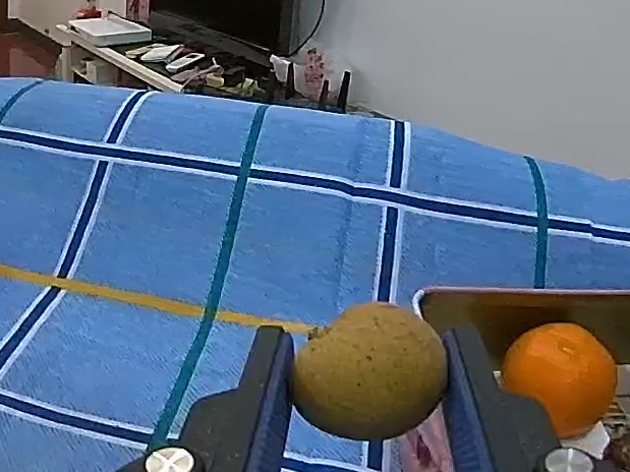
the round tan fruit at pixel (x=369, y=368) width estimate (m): 0.03
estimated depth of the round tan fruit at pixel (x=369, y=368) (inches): 4
